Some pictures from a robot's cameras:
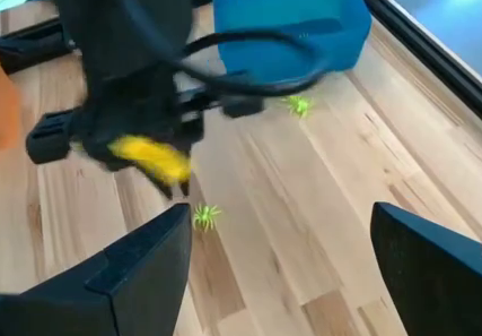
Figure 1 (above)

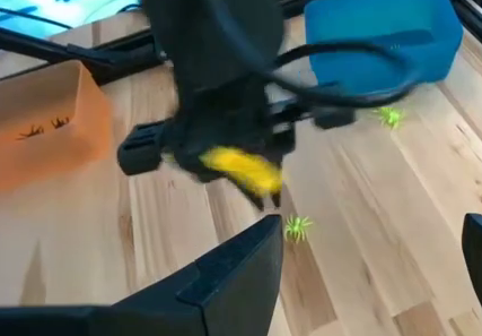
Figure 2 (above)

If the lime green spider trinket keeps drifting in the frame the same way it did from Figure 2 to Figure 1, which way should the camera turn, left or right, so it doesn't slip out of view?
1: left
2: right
1
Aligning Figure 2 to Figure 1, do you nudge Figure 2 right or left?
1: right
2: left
2
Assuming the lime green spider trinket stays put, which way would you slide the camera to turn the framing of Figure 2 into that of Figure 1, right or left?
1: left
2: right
2
